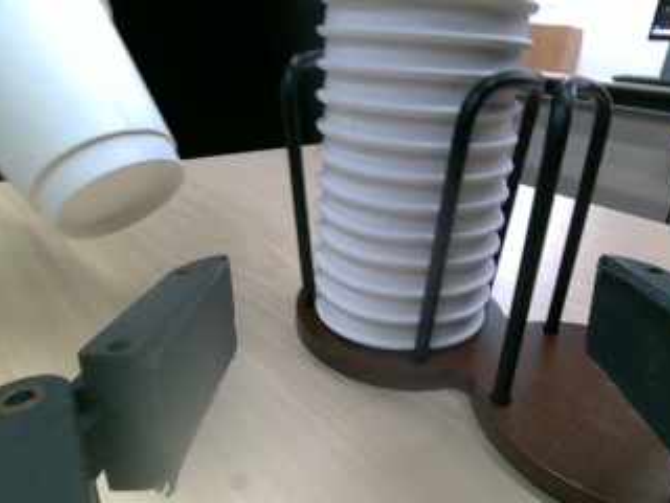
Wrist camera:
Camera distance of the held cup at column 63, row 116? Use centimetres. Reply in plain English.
By my estimate, the held cup at column 63, row 116 is 18.5cm from the camera.

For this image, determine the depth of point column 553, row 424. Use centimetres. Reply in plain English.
The camera sees point column 553, row 424 at a depth of 16.2cm.

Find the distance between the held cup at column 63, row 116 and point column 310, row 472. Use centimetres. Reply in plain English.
Straight-line distance, the held cup at column 63, row 116 to point column 310, row 472: 16.3cm.

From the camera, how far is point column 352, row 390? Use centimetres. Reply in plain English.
Seen from the camera, point column 352, row 390 lies at a depth of 19.4cm.

